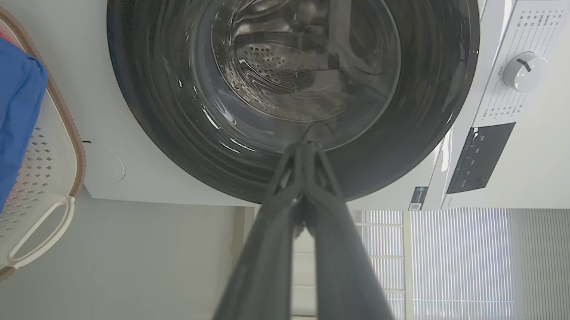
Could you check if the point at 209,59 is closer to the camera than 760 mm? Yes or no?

Yes

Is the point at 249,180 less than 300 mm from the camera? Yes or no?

No

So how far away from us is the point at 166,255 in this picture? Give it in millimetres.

1067 mm

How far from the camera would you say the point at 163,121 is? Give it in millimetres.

459 mm

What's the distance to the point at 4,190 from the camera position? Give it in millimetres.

399 mm

